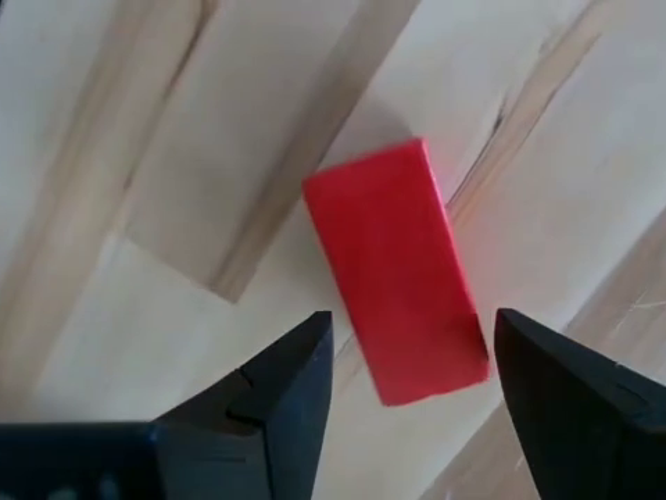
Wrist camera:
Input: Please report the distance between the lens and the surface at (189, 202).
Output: 13.9 cm
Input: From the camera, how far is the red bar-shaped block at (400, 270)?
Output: 10.4 cm
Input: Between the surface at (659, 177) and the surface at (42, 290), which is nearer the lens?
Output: the surface at (659, 177)
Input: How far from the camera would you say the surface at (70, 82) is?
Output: 13.5 cm
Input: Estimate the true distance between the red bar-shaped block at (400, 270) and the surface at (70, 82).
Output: 10.9 cm
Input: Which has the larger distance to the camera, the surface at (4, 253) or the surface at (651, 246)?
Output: the surface at (4, 253)
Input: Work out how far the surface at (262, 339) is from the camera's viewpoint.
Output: 14.8 cm
